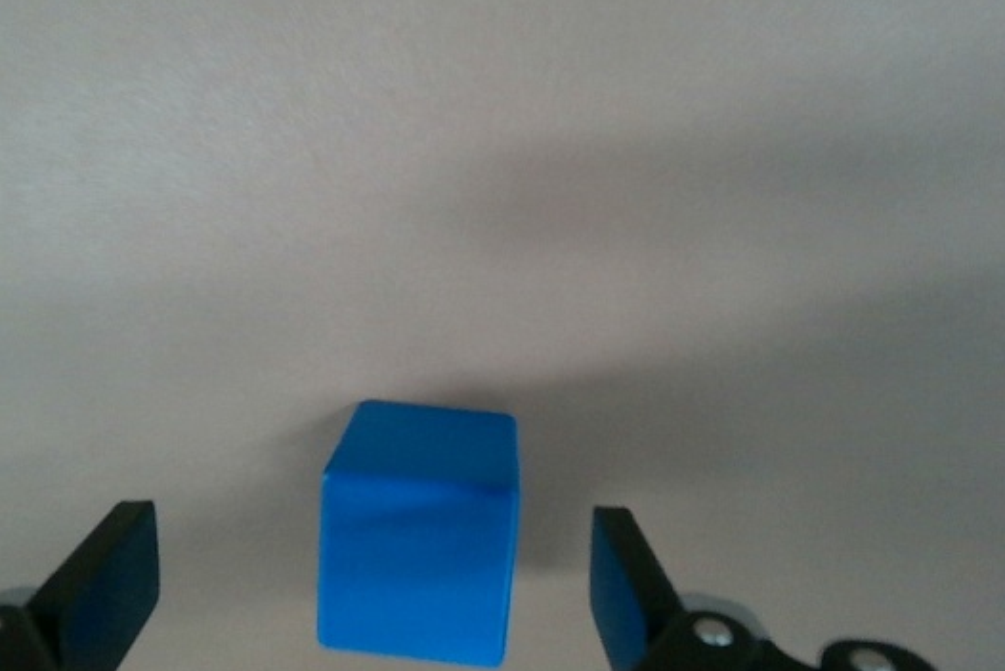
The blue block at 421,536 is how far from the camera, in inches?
approx. 7.1 in

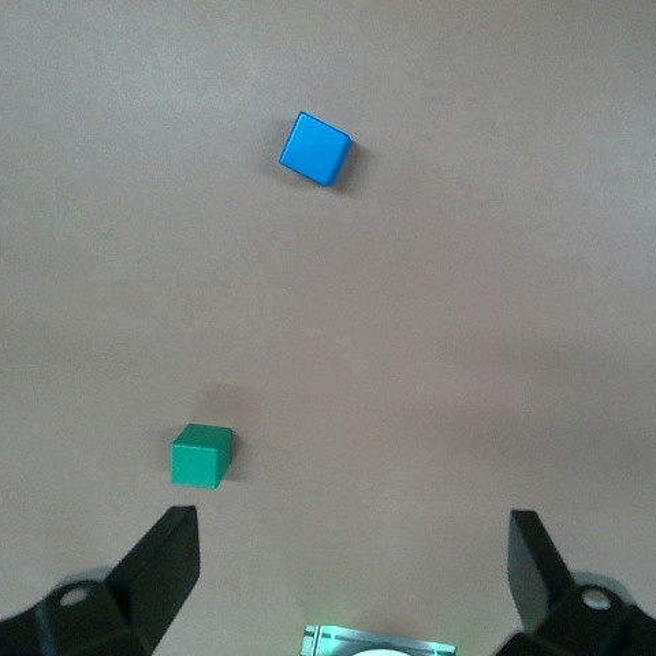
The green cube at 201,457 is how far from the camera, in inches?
approx. 21.9 in

